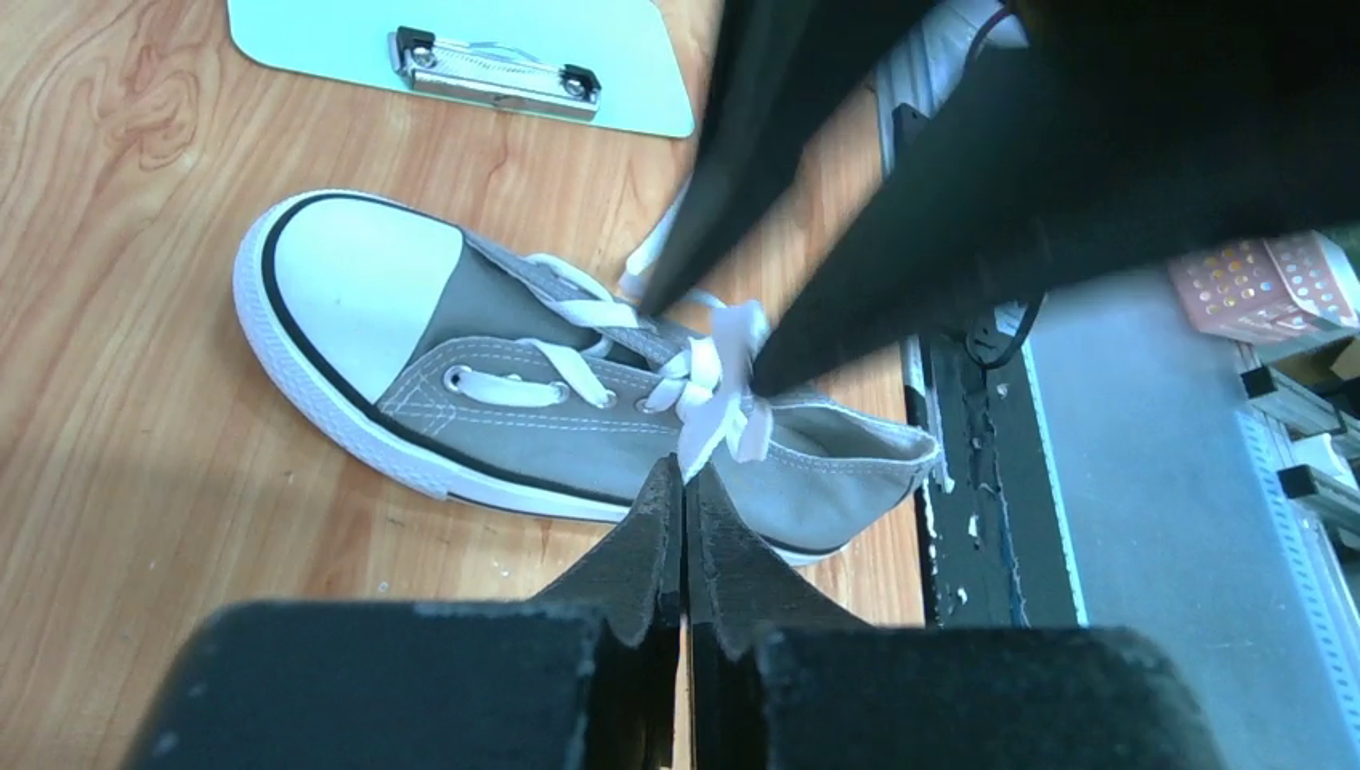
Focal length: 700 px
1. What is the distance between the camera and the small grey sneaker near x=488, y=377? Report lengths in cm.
around 21.8 centimeters
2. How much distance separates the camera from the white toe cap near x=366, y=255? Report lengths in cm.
around 21.3 centimeters
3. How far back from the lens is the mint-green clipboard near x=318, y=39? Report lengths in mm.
around 282 millimeters
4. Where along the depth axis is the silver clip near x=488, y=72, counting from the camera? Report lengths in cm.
around 31.9 centimeters
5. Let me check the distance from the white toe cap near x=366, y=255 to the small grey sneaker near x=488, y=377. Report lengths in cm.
around 5.2 centimeters
